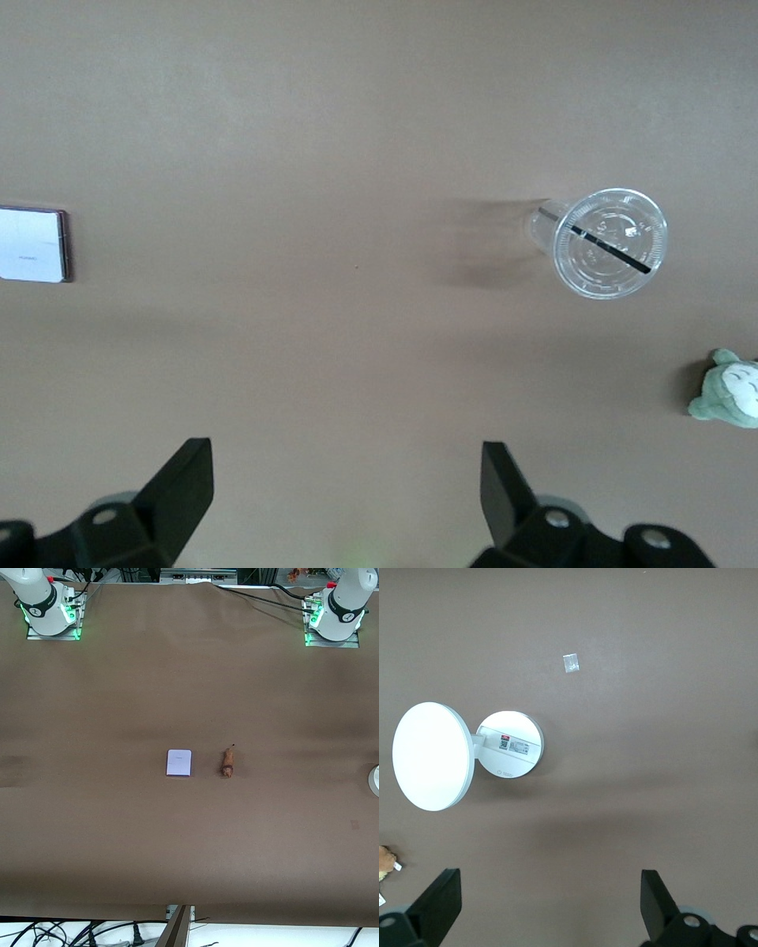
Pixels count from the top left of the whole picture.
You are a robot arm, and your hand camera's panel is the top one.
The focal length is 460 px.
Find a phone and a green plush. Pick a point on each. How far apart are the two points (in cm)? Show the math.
Phone: at (32, 245), depth ≈ 53.1 cm
Green plush: at (730, 391), depth ≈ 52.1 cm
Offset across the image ≈ 82.5 cm
Depth offset = 53.1 - 52.1 = 1.0 cm
Distance = sqrt(offset across the image^2 + depth offset^2) = sqrt(82.5^2 + 1.0^2) = 82.5 cm
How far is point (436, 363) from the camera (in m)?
0.580
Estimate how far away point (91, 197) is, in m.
0.532
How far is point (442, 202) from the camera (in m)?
0.527
